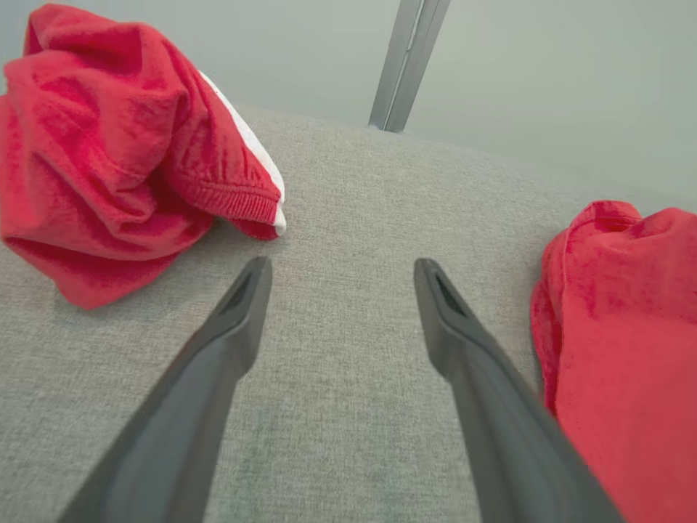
Locate any garment and estimate the distance from the camera (cm).
666,349, 22 centimeters
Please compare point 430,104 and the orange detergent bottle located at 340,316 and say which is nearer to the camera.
orange detergent bottle not found
